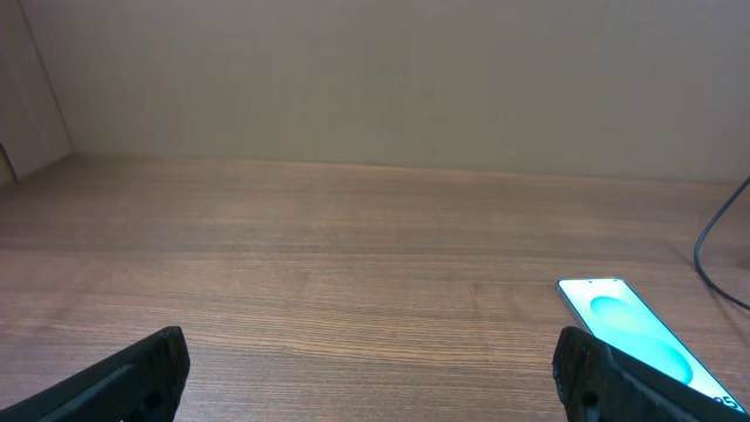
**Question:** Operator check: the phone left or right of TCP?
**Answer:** right

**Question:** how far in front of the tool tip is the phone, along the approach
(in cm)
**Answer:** ~19.9 cm

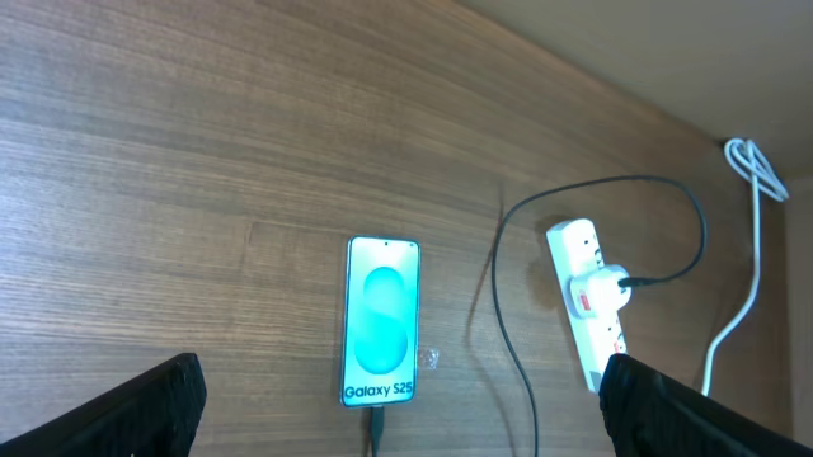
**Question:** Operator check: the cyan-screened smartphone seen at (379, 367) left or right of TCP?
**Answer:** left

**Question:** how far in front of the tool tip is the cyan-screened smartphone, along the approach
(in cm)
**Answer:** ~20.0 cm

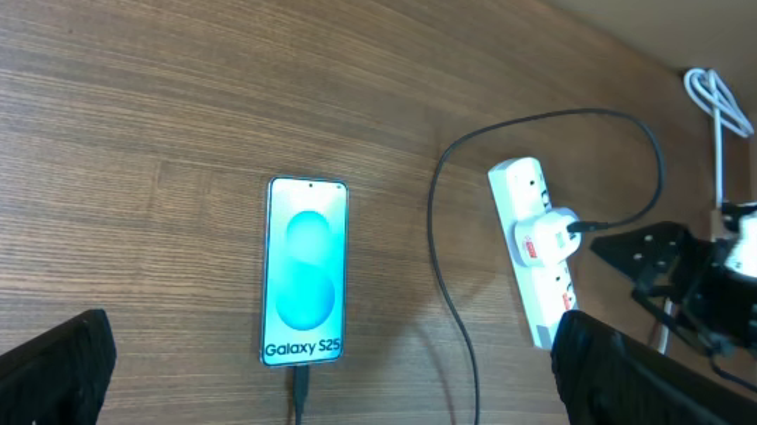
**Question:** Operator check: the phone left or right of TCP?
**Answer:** left

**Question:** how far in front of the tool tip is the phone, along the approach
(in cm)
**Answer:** ~22.3 cm

